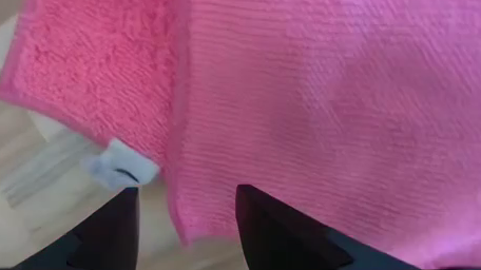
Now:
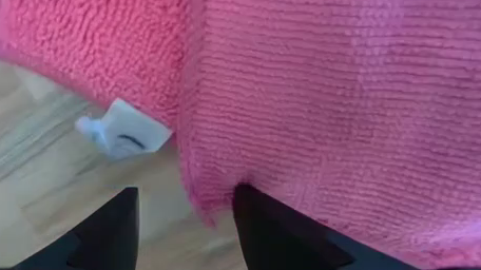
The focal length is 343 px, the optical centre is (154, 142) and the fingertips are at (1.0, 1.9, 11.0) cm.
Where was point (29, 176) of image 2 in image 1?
[37, 204]
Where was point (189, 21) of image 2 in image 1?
[175, 77]
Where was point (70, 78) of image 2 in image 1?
[75, 121]
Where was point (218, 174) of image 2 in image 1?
[201, 199]
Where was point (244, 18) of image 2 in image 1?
[220, 76]
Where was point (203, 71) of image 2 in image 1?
[189, 111]
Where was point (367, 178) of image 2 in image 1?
[328, 206]
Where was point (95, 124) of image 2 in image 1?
[95, 160]
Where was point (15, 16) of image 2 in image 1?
[31, 70]
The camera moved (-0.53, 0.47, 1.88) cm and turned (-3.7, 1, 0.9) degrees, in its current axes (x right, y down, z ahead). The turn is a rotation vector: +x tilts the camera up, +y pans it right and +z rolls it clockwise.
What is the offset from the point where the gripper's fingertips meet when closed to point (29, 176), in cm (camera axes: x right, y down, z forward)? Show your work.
Match in image 1: (37, 204)
Lens distortion: small
Without the rotation = (37, 204) rotated by (3.7, -1, -0.9) degrees = (32, 184)
Parallax in y = 184 − 176 = 8 px, too small to triangulate
Estimated depth ≈ 12.0 cm
Right of the camera = (x − centre x) × depth ÷ focal length = (29 − 154) × 12.0 ÷ 343 = -4.4 cm
Down from the camera = (y − centre y) × depth ÷ focal length = (176 − 142) × 12.0 ÷ 343 = 1.2 cm
From the fingertips = (right, down, depth) − fingertips = (-4.4, 1.2, 12.0) − (1.0, 1.9, 11.0) = (-5.4, -0.7, 1.0) cm
Is that point where the fingertips would close? no
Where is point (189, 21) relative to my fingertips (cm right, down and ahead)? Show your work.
Match in image 1: (175, 77)
Lens distortion: small
Without the rotation = (175, 77) rotated by (3.7, -1, -0.9) degrees = (168, 54)
Parallax in y = 54 − 21 = 33 px
Pixels from centre = 54 − 142 = -88 px
Depth = (focal length × move down − pixels from centre × move ahead) ÷ parallax = (343 × 0.47 − (-88) × 1.88) ÷ 33 = (161.21 − (-165.44)) ÷ 33 = 326.65 ÷ 33 = 9.9 cm
Right of the camera = (x − centre x) × depth ÷ focal length = (189 − 154) × 9.9 ÷ 343 = 1.0 cm
Down from the camera = (y − centre y) × depth ÷ focal length = (21 − 142) × 9.9 ÷ 343 = -3.5 cm
From the fingertips = (right, down, depth) − fingertips = (1.0, -3.5, 9.9) − (1.0, 1.9, 11.0) = (0.0, -5.4, -1.1) cm
Is that point where the fingertips would close? no
